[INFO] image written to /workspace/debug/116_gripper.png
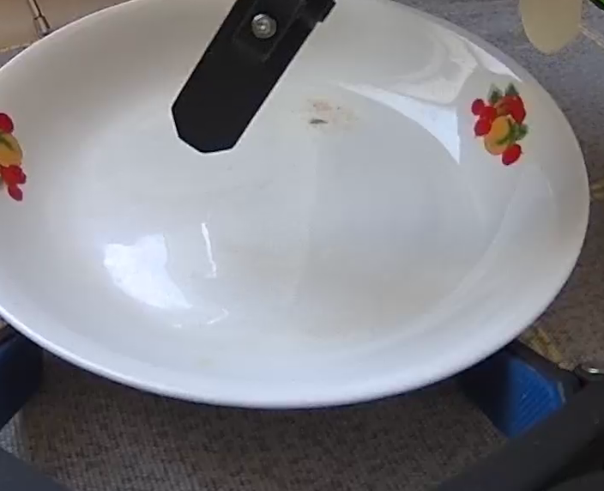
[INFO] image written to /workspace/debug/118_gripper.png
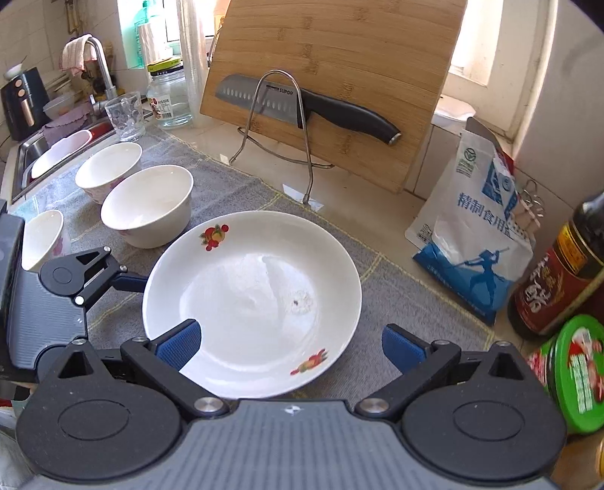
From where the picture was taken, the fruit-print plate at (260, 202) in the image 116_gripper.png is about 7.3 inches away.
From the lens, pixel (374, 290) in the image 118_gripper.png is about 10.1 inches away.
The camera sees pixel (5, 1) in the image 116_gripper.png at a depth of 11.8 inches.
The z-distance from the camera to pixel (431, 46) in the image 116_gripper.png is 8.2 inches.
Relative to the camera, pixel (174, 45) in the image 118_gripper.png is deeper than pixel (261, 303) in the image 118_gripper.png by 13.9 inches.
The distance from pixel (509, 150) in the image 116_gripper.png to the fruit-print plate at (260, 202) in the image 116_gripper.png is 2.9 inches.
